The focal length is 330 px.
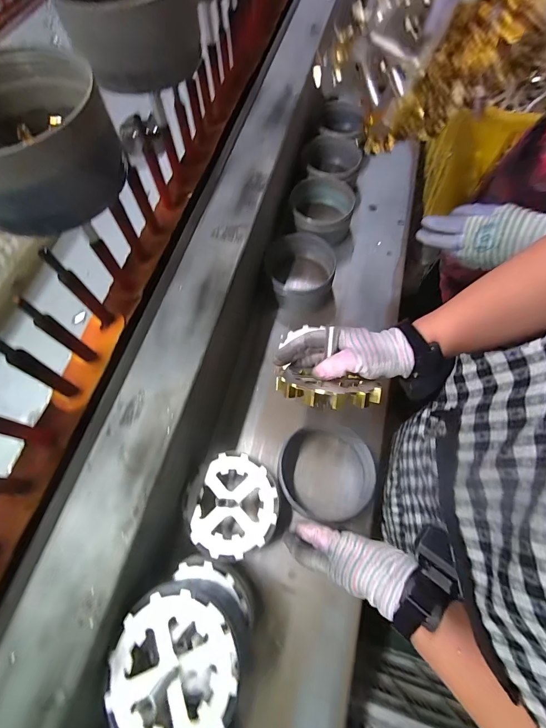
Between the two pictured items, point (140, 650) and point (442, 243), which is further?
point (442, 243)

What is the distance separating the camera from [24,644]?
0.999 ft

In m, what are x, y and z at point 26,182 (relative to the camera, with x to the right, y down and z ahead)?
(-0.168, -0.124, 0.212)

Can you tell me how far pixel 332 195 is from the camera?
75.4cm

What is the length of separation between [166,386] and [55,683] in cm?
28.5

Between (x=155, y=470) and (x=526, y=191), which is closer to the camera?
(x=155, y=470)

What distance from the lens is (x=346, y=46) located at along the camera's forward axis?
0.415 metres

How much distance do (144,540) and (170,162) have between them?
52.8 cm

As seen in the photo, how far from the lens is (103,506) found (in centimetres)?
34.4

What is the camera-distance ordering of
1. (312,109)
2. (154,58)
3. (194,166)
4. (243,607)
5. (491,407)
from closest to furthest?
(491,407)
(154,58)
(243,607)
(194,166)
(312,109)

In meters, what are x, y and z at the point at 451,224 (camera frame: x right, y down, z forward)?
(0.254, -0.202, 0.478)

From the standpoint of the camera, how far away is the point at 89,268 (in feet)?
1.492

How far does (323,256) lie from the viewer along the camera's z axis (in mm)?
674

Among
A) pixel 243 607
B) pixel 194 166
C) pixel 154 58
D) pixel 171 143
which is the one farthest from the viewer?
pixel 194 166

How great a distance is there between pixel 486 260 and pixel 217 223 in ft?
1.303

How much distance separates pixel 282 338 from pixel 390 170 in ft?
1.689

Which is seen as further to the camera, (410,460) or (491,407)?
(410,460)

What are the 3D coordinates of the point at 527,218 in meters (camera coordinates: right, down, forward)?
(0.330, -0.191, 0.438)

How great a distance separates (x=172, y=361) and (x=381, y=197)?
0.727m

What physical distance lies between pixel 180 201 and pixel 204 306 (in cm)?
18.7

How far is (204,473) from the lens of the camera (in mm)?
459

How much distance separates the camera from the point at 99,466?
0.358 meters

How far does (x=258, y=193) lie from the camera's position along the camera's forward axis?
540mm
